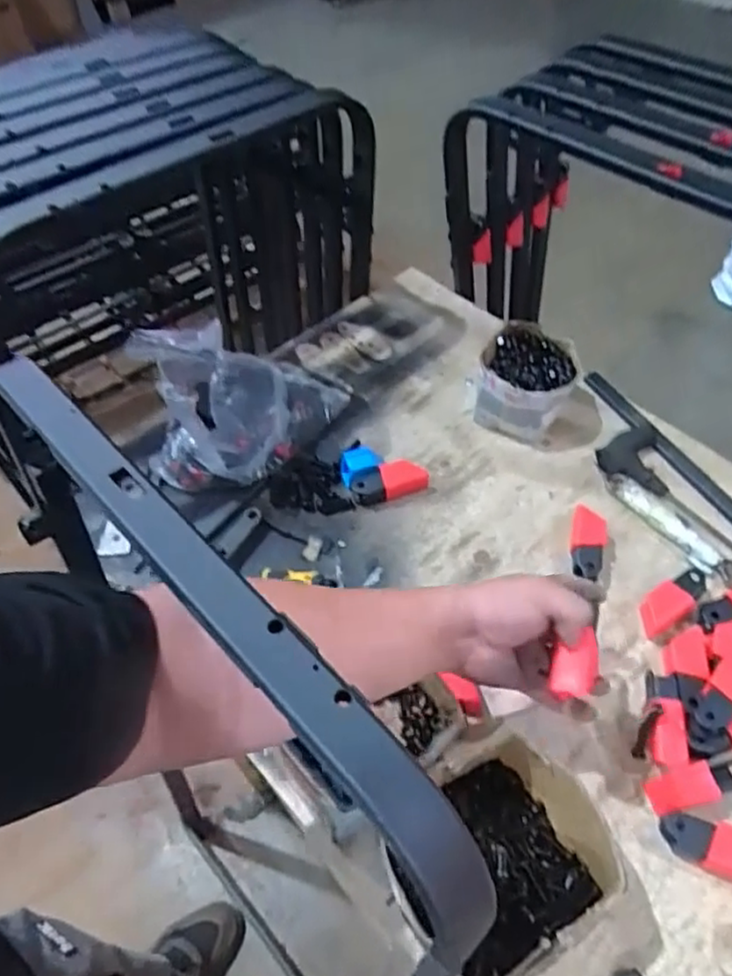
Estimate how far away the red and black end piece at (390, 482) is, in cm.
78.0
